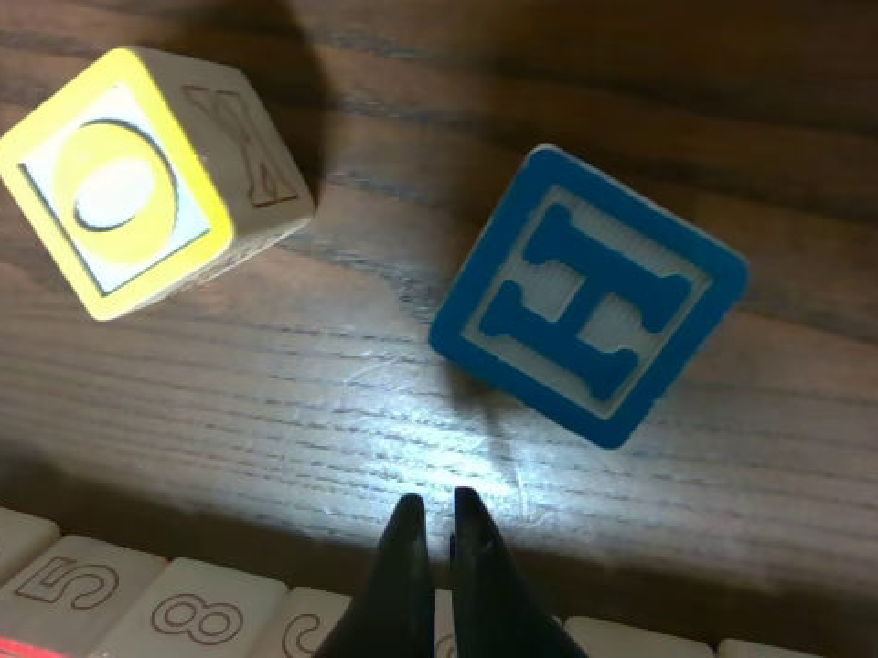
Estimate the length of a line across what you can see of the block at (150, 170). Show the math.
Real size ≈ 4.1 cm
Endpoints: (40, 235), (263, 106)
Size in the image = √((263 − 40)² + (235 − 106)²) = 258 px
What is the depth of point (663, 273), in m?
0.071
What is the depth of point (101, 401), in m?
0.132
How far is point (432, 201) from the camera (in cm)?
10.4
